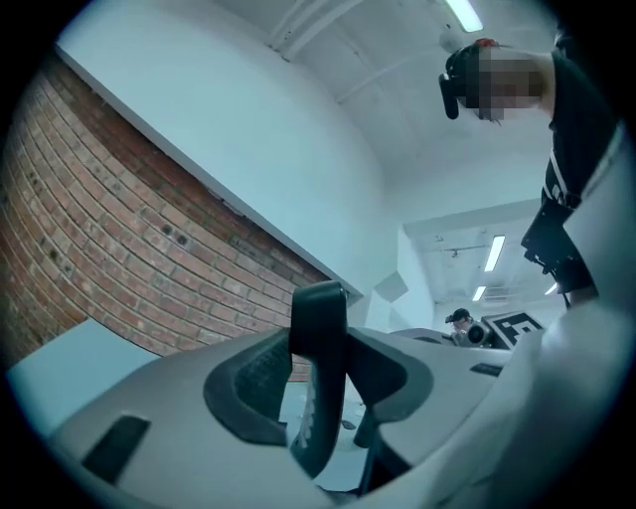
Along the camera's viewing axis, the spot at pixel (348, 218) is 987 millimeters out.
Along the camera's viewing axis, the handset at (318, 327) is 97 millimeters out.
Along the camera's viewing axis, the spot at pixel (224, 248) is 563 millimeters out.
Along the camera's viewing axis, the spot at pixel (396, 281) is 1041 millimeters out.
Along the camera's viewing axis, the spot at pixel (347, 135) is 1200 millimeters out.
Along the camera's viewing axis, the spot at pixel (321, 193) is 824 millimeters out.
